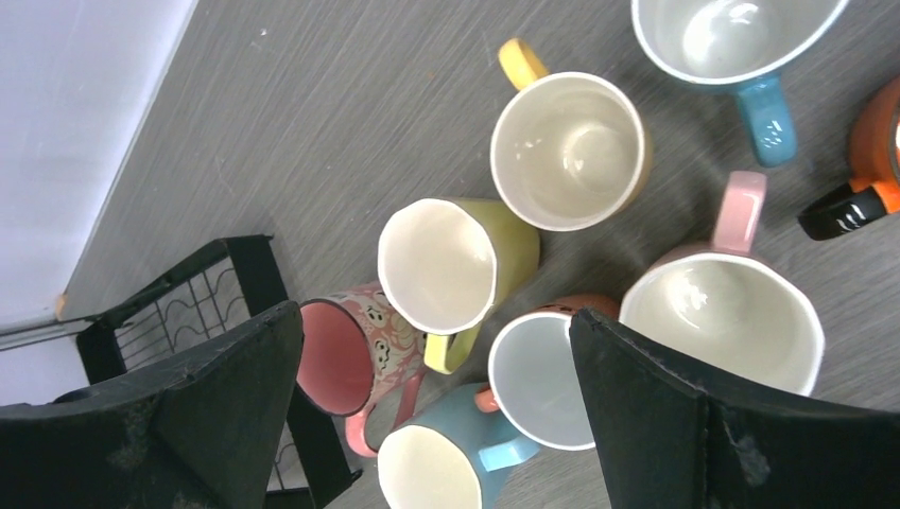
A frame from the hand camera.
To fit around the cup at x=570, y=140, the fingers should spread 80 millimeters.
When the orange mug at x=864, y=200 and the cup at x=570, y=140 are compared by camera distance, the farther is the cup.
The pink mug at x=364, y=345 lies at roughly 320 millimeters from the camera.
